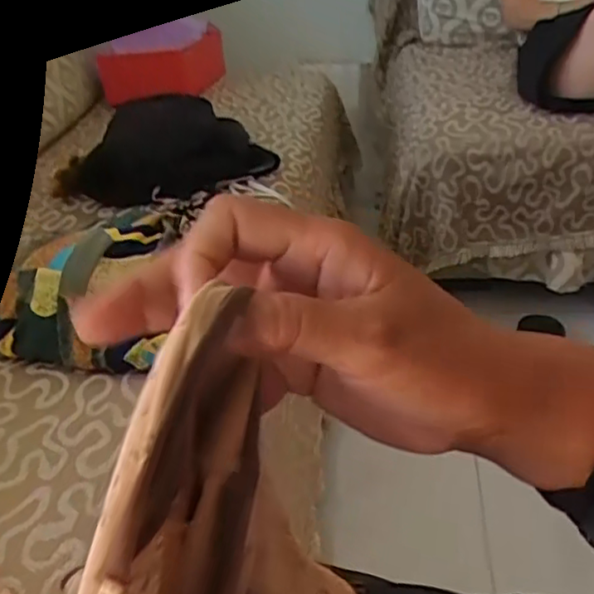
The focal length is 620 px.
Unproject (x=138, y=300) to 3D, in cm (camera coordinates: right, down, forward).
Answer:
(-5.8, 0.1, 22.7)

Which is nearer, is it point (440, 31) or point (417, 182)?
point (417, 182)

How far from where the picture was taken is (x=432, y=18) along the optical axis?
1291mm

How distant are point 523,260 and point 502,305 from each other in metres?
0.093

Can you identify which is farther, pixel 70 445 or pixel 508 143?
pixel 508 143

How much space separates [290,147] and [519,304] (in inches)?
20.63

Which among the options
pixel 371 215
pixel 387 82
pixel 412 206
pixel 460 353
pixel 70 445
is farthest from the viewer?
pixel 371 215

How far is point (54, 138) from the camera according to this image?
1.240 metres

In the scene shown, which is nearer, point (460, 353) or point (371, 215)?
point (460, 353)

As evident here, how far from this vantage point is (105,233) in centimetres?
69.4

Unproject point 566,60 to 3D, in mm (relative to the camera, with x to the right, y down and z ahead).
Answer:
(448, -393, 1039)

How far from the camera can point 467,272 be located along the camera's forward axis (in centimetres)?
119.5

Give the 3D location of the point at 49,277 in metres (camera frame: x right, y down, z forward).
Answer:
(-0.262, -0.021, 0.660)

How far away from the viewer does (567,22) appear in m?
0.929

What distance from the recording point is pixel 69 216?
924 millimetres

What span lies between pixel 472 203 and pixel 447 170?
77mm

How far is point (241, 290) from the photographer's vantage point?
0.202m

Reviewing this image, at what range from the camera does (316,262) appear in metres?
0.220

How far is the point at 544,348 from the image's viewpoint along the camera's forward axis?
24.2cm

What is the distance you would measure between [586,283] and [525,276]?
107mm

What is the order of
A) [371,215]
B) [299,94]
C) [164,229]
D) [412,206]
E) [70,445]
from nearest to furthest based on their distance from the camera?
[70,445], [164,229], [412,206], [299,94], [371,215]

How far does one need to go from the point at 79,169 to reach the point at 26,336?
1.272ft

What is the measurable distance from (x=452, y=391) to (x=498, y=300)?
1027mm
